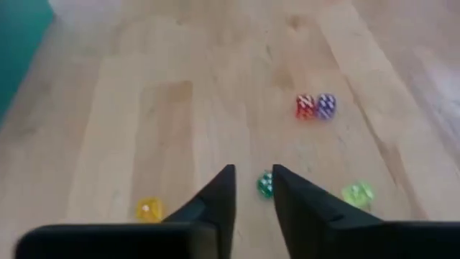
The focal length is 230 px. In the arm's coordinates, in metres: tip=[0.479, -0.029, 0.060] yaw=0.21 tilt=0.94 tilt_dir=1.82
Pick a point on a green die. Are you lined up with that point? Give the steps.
Green die: at (265, 184)
Spot straight below the gripper: (252, 207)
Offset right in the picture ~ 0.010 m
Offset up in the picture ~ 0.015 m
Picture right, in the arm's axes = (cos(yaw), sin(yaw)) = (cos(0.21), sin(0.21)) = (0.978, 0.208)
Picture up, in the arm's axes = (-sin(yaw), cos(yaw)) = (-0.208, 0.978)
Move = offset right * picture right + offset up * picture up = 0.010 * (0.978, 0.208) + 0.015 * (-0.208, 0.978) = (0.007, 0.017) m
Goal = tip + move = (0.479, -0.029) + (0.007, 0.017) = (0.486, -0.012) m
Length of the move = sqrt(0.007**2 + 0.017**2) = 0.018 m
Lined up (within 0.02 m)? 0.018 < 0.02, so yes
